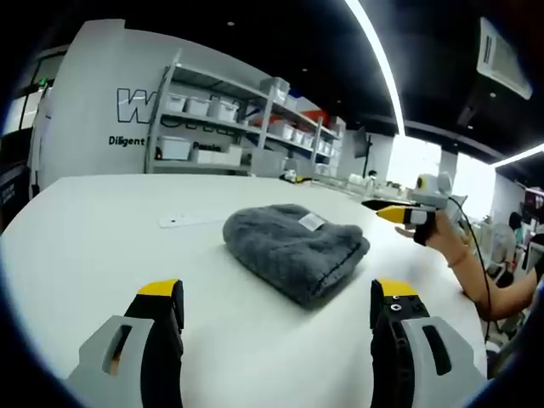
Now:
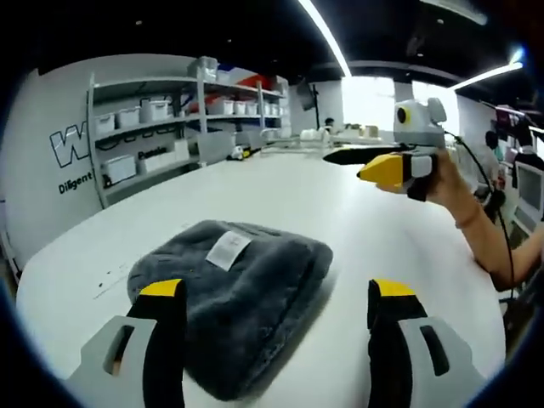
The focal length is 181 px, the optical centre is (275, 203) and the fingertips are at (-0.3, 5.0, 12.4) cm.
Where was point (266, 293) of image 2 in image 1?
[337, 245]
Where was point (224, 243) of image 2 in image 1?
[311, 217]
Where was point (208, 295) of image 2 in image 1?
[299, 238]
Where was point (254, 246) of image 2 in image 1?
[327, 225]
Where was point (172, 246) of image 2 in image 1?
[270, 209]
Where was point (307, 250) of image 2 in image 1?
[361, 232]
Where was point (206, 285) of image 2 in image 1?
[297, 233]
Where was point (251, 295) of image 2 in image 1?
[329, 242]
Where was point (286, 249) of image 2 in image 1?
[350, 228]
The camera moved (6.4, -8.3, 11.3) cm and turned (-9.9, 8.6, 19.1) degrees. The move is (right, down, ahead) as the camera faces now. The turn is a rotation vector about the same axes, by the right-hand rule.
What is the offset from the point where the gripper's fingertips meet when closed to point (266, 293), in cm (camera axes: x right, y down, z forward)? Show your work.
Match in image 1: (337, 245)
Lens distortion: small
Corrected for the turn = (337, 245) rotated by (9.9, -8.6, -19.1) degrees = (312, 196)
Shift in y = 196 - 293 = -97 px
Pixels from centre = 196 - 203 = -7 px
Depth = (focal length * move down - pixels from centre * move ahead) / shift = (181 * (-8.3) - (-7) * 11.3) / (-97) = (-1502.3 - (-79.1)) / (-97) = -1423.2 / (-97) = 14.7 cm
Right of the camera ~ -0.8 cm
Down from the camera ~ 8.1 cm
From the fingertips = (right, down, depth) - fingertips = (-0.8, 8.1, 14.7) - (-0.3, 5.0, 12.4) = (-0.5, 3.1, 2.3) cm
Would closing now pinch that exact spot? no
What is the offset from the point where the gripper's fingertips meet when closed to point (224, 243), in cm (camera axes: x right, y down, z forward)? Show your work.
Match in image 1: (311, 217)
Lens distortion: small
Corrected for the turn = (311, 217) rotated by (9.9, -8.6, -19.1) degrees = (281, 178)
Shift in y = 178 - 243 = -65 px
Pixels from centre = 178 - 203 = -25 px
Depth = (focal length * move down - pixels from centre * move ahead) / shift = (181 * (-8.3) - (-25) * 11.3) / (-65) = (-1502.3 - (-282.5)) / (-65) = -1219.8 / (-65) = 18.8 cm
Right of the camera ~ -5.5 cm
Down from the camera ~ 4.4 cm
From the fingertips = (right, down, depth) - fingertips = (-5.5, 4.4, 18.8) - (-0.3, 5.0, 12.4) = (-5.2, -0.6, 6.4) cm
Would closing now pinch that exact spot? no
